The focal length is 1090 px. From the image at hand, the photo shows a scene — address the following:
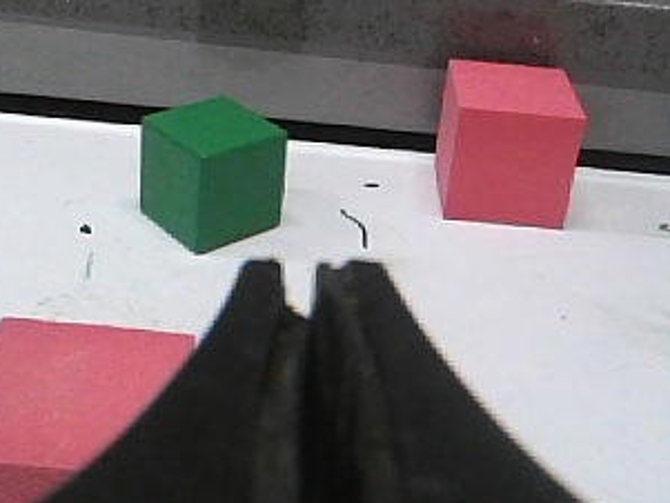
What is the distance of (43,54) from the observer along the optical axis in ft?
1.896

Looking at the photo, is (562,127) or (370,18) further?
(370,18)

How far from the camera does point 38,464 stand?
0.286m

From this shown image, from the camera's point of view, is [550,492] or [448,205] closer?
[550,492]

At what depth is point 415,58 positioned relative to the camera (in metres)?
0.571

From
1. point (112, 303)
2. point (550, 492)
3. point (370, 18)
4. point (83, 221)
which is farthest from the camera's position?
point (370, 18)

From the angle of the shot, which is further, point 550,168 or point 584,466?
point 550,168

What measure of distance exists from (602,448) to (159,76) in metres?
0.306

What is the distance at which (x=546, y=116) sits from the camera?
19.86 inches

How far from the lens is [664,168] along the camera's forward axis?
0.603 meters

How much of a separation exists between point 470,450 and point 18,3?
528mm

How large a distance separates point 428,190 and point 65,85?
20.6 centimetres

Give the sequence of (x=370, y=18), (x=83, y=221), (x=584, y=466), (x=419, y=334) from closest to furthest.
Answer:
(x=419, y=334)
(x=584, y=466)
(x=83, y=221)
(x=370, y=18)

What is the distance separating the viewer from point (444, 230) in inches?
20.73

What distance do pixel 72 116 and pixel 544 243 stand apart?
26.3 cm

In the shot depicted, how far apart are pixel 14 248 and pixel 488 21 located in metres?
0.260

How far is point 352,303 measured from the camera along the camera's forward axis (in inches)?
4.39

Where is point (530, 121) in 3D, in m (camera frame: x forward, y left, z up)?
(0.505, -0.091, 0.060)

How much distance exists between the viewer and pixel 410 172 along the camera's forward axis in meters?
0.574

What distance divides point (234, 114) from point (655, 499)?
0.779 feet

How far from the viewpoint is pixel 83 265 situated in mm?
472

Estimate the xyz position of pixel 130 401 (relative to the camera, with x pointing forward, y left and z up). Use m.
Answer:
(0.312, 0.057, -0.041)

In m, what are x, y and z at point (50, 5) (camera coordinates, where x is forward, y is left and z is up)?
(0.561, 0.150, 0.128)
